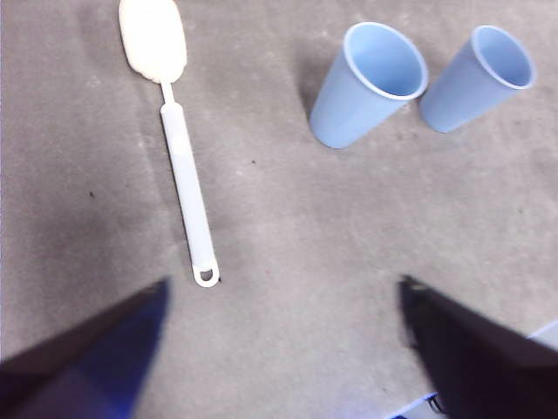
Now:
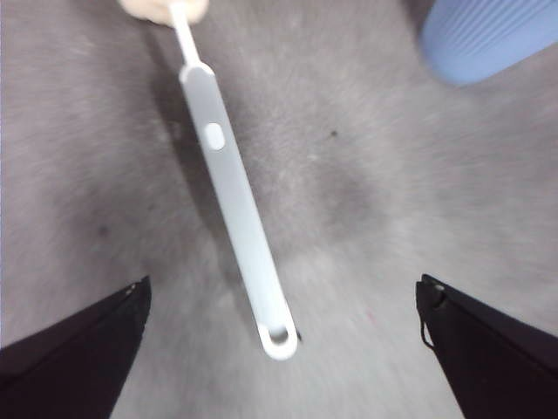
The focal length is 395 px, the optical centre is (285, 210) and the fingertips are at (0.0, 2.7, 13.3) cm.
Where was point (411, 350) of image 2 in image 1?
[290, 296]
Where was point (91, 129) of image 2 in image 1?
[92, 132]
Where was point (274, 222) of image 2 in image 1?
[210, 206]
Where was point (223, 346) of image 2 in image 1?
[167, 278]
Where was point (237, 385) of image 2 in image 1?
[174, 304]
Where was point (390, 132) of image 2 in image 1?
[288, 167]
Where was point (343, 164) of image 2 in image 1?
[257, 180]
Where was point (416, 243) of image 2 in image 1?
[300, 233]
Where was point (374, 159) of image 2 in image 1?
[277, 180]
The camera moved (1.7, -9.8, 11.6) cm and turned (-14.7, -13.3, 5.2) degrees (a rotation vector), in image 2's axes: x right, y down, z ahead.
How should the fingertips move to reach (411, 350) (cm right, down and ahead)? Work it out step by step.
In image 1: (290, 296)
Lens distortion: small
With the camera's turn undone = (290, 296) rotated by (14.7, 13.3, -5.2) degrees = (386, 189)
Shift in y = 189 - 350 = -161 px
Pixels from centre = 189 - 210 = -21 px
Depth = (focal length * move down - pixels from centre * move ahead) / shift = (395 * (-9.8) - (-21) * 11.6) / (-161) = (-3871 - (-243.6)) / (-161) = -3627.4 / (-161) = 22.5 cm
Right of the camera = (x - centre x) * depth / focal length = (411 - 285) * 22.5 / 395 = 7.2 cm
Down from the camera = (y - centre y) * depth / focal length = (350 - 210) * 22.5 / 395 = 8.0 cm
From the fingertips = (right, down, depth) - fingertips = (7.2, 8.0, 22.5) - (0.0, 2.7, 13.3) = (7.2, 5.3, 9.2) cm
Would the fingertips close on that exact spot? no
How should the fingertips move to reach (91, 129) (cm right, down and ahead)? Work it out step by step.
In image 1: (92, 132)
Lens distortion: small
With the camera's turn undone = (92, 132) rotated by (14.7, 13.3, -5.2) degrees = (175, 45)
Shift in x = 175 - 91 = 84 px
Pixels from centre = 175 - 285 = -110 px
Depth = (focal length * move right - pixels from centre * move ahead) / shift = (395 * 1.7 - (-110) * 11.6) / 84 = (671.5 - (-1276)) / 84 = 1947.5 / 84 = 23.2 cm
Right of the camera = (x - centre x) * depth / focal length = (91 - 285) * 23.2 / 395 = -11.4 cm
Down from the camera = (y - centre y) * depth / focal length = (129 - 210) * 23.2 / 395 = -4.8 cm
From the fingertips = (right, down, depth) - fingertips = (-11.4, -4.8, 23.2) - (0.0, 2.7, 13.3) = (-11.4, -7.5, 9.9) cm
Would the fingertips close on that exact spot? no
